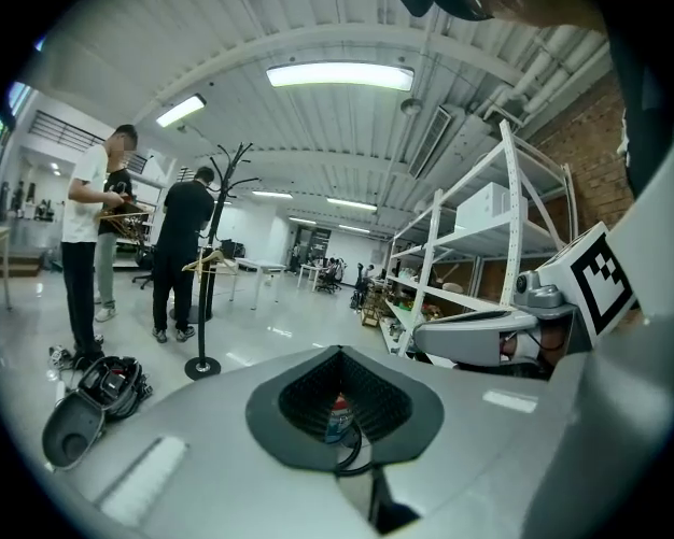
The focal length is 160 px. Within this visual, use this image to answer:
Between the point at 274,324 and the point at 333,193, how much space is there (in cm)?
352.7

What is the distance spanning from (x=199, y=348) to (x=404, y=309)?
7.744 ft

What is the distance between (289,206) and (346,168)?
2.732m

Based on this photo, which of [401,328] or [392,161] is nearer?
[392,161]

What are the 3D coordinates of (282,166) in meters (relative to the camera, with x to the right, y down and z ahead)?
(-1.186, -2.248, 3.083)

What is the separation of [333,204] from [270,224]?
2.056 meters

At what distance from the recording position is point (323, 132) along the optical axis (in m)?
1.950

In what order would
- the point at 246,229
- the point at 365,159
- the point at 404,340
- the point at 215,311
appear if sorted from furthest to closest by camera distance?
1. the point at 246,229
2. the point at 365,159
3. the point at 215,311
4. the point at 404,340

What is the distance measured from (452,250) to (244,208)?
5.770 m

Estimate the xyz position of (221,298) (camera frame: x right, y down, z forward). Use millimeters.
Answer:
(-1996, 507, 2447)

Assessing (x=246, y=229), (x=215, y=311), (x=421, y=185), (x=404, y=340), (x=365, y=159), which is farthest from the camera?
(x=246, y=229)

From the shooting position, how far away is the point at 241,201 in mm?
4825

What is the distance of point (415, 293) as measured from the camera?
283.8 cm

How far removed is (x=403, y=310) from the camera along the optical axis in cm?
214.5

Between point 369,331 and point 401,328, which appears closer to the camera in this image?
point 401,328

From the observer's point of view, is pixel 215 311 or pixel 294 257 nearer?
pixel 215 311

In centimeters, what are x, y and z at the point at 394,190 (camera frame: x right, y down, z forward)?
(128.5, -176.0, 330.1)

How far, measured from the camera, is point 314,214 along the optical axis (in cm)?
505.3

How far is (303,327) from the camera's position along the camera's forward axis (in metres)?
2.297

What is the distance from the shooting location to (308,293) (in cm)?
451.6

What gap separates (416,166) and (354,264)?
3.783 m

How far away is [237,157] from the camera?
0.869 metres

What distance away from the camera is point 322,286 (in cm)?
534.1
